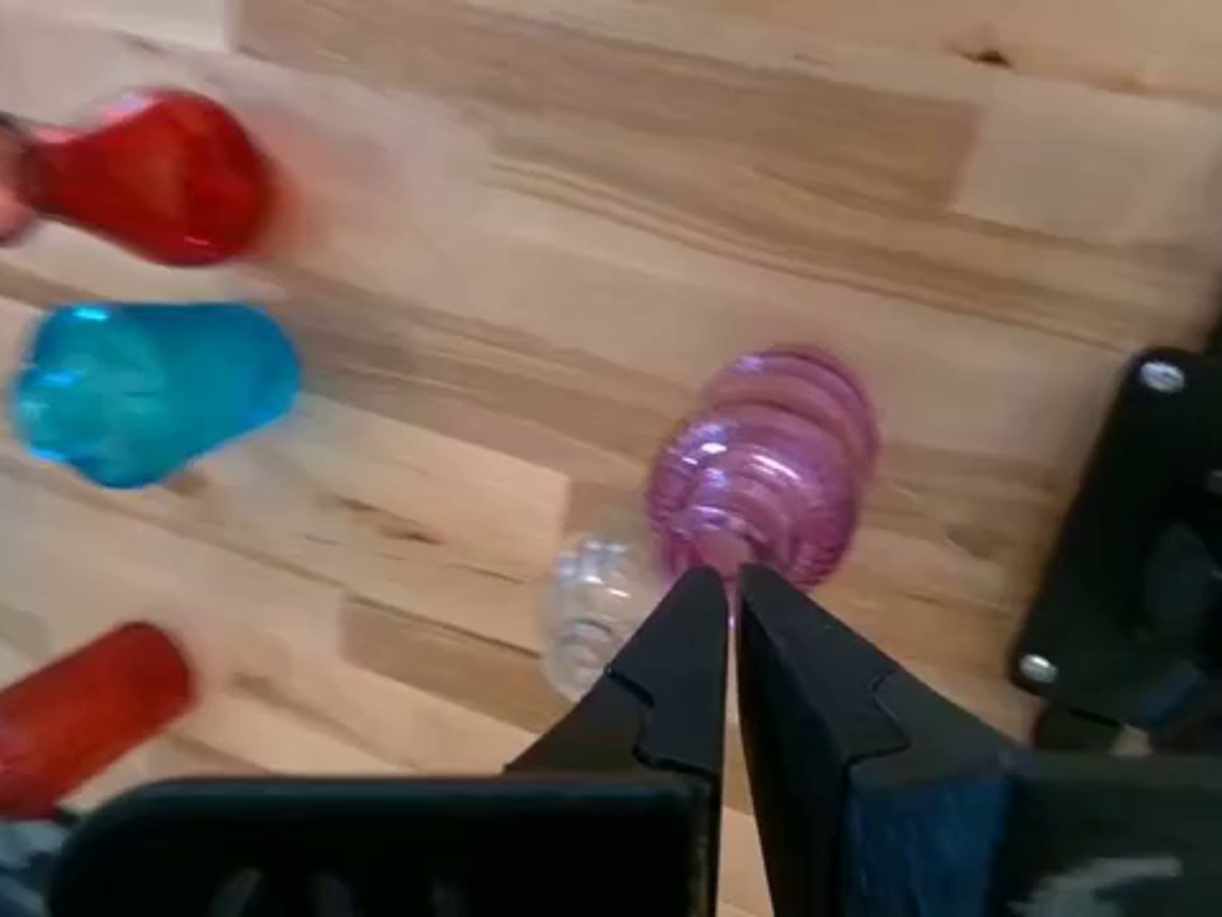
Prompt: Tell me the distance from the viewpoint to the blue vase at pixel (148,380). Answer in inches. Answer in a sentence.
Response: In camera coordinates, the blue vase at pixel (148,380) has a depth of 11.7in.

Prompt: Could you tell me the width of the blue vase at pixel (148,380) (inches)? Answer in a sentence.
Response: A gripper closing on the blue vase at pixel (148,380) needs an opening of about 2.6in.

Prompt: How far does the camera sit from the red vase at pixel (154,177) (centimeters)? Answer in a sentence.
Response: The red vase at pixel (154,177) has a depth from the camera of 30.2cm.

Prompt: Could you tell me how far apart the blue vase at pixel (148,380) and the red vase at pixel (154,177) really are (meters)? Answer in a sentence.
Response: A string stretched from the blue vase at pixel (148,380) to the red vase at pixel (154,177) would measure 0.076m.

